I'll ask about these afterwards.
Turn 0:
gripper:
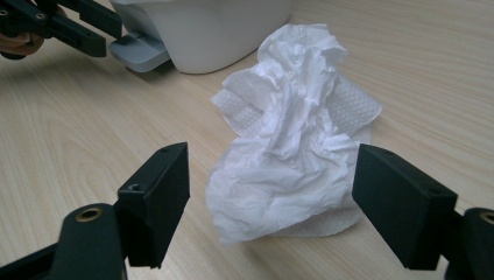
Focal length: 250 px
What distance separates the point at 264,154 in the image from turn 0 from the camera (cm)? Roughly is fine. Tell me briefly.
14 cm, roughly.
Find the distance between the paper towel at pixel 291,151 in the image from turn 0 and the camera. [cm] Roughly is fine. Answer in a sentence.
That's 14 cm.
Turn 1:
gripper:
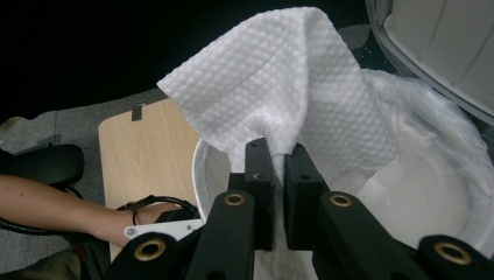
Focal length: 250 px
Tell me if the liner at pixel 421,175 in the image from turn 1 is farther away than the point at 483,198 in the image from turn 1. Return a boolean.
True
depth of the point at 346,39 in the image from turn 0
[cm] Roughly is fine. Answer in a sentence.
That's 27 cm.
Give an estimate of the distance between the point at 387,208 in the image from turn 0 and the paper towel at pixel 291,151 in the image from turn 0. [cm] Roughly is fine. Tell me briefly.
Close to 7 cm.
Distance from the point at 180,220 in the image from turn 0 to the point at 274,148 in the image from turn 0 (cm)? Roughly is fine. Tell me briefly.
Best guess: 8 cm.
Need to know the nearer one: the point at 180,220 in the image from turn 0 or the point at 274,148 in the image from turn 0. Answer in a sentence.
The point at 274,148 in the image from turn 0 is closer.
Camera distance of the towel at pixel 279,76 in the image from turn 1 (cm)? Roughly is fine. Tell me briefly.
11 cm from the camera.
